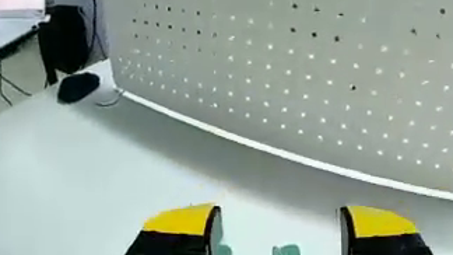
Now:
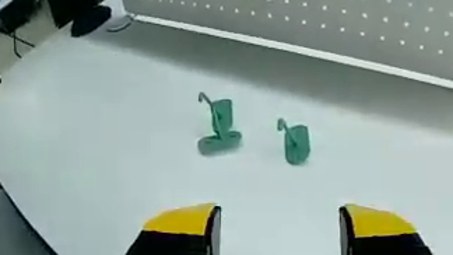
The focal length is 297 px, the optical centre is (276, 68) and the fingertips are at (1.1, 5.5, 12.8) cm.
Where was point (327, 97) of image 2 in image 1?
[316, 209]
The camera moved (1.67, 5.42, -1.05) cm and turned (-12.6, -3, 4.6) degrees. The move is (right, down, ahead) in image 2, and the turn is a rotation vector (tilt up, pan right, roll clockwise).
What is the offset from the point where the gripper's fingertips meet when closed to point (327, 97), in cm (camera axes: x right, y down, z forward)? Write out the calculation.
Same point in image 1: (316, 209)
Lens distortion: too large to triangulate
Depth ≈ 34.5 cm
Right of the camera = (x - centre x) * depth / focal length = (327 - 276) * 34.5 / 297 = 5.9 cm
Down from the camera = (y - centre y) * depth / focal length = (97 - 68) * 34.5 / 297 = 3.4 cm
Offset = (right, down, depth) - fingertips = (5.9, 3.4, 34.5) - (1.1, 5.5, 12.8) = (4.8, -2.1, 21.7) cm
Between the fingers? no
